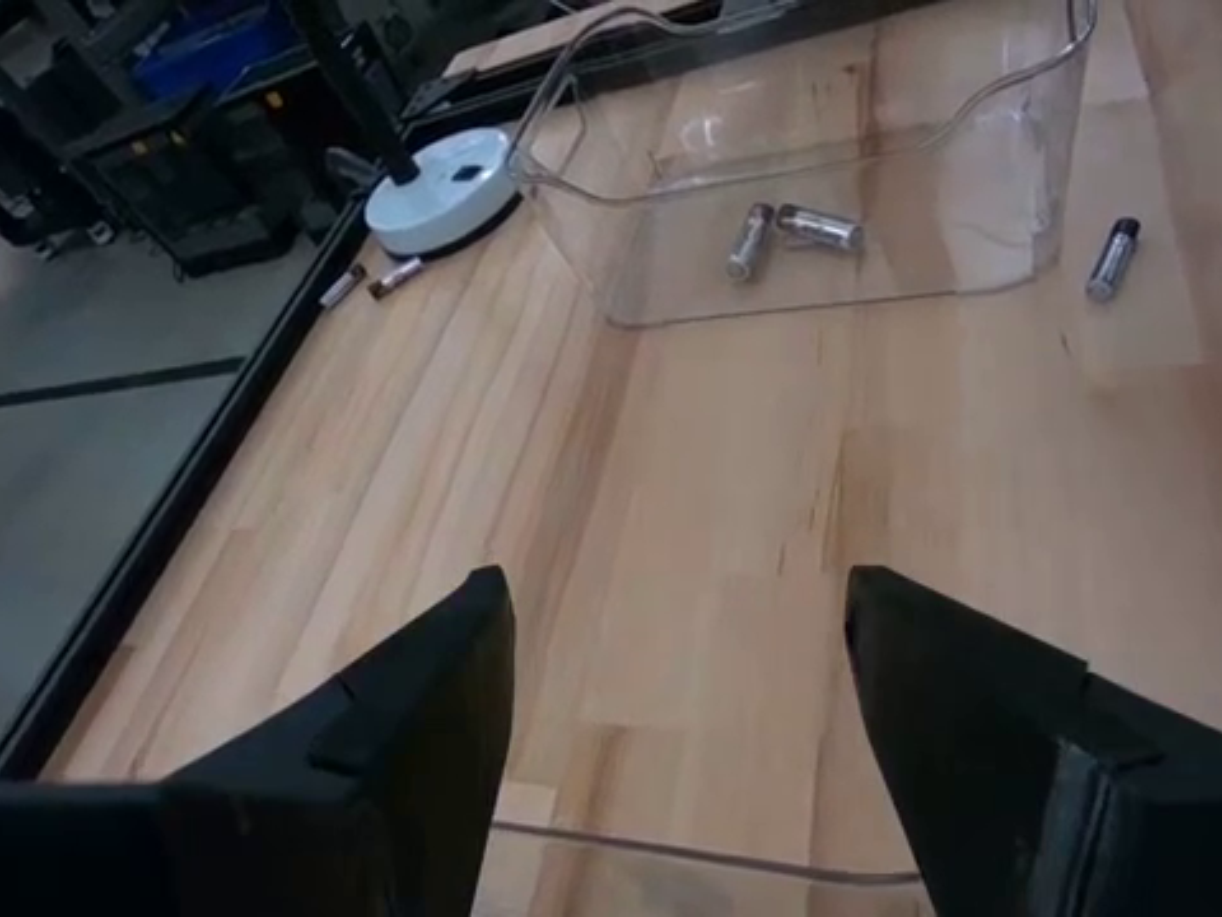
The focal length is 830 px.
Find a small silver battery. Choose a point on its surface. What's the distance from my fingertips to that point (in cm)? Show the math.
Where the fingertips would meet: pixel (670, 610), depth ≈ 11.0 cm
Small silver battery: pixel (805, 225), depth ≈ 36.8 cm
Ahead = object depth - fingertip depth = 36.8 - 11.0 = 25.8 cm
Right of the fingertips ≈ 8.5 cm
Down from the fingertips ≈ -12.7 cm
Straight-line distance = √(ahead² + right² + down²) = √(25.8² + 8.5² + (-12.7)²) = 30.0 cm
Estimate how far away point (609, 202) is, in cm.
39.0
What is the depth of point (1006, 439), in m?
0.323
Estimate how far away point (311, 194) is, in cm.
268.8
